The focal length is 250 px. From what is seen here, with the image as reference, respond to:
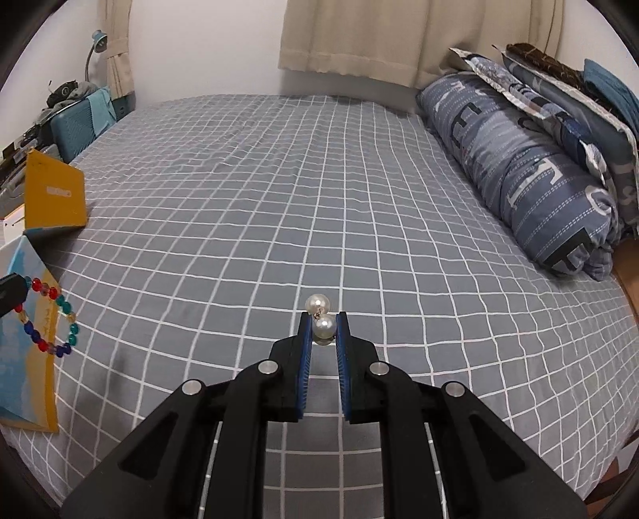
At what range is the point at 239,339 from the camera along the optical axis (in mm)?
232

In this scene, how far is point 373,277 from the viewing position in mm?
313

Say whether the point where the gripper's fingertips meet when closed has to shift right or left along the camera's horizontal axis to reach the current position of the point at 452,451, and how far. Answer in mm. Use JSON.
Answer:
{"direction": "right", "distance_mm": 33}

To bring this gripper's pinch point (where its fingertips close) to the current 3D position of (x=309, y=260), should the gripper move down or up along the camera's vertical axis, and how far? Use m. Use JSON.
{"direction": "up", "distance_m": 0.036}

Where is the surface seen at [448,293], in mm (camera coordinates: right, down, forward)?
(165, 45, 303)

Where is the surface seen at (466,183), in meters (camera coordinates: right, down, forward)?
(0.404, -0.222, 0.607)

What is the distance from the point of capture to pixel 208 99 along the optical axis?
0.810 m

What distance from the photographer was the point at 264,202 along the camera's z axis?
418mm

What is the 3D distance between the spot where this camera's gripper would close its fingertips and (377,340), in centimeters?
13.9

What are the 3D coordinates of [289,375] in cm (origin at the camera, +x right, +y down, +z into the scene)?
(-1.3, 4.0, 7.7)

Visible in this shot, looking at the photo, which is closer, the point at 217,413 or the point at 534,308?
the point at 217,413

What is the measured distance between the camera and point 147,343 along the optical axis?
203 millimetres

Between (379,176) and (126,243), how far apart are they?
53.8 centimetres

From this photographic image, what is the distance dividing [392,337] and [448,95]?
2.712 feet

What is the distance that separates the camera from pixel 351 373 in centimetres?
7.9

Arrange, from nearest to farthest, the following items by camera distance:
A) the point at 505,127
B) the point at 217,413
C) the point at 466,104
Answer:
the point at 217,413 → the point at 505,127 → the point at 466,104

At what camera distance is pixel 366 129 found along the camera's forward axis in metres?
0.734

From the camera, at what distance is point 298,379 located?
3.00 inches

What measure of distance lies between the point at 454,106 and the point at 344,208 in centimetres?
56.8

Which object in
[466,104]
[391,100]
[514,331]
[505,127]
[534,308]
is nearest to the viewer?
[514,331]

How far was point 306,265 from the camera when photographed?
1.039ft

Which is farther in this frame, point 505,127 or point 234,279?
point 505,127

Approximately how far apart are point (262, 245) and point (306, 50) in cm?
82.9

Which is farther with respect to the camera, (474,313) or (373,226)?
(373,226)

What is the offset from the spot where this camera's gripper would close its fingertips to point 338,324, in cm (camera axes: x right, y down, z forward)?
(0.5, -0.6, -1.7)

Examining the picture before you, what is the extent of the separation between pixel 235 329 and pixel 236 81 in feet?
3.557

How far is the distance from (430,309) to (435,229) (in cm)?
19.1
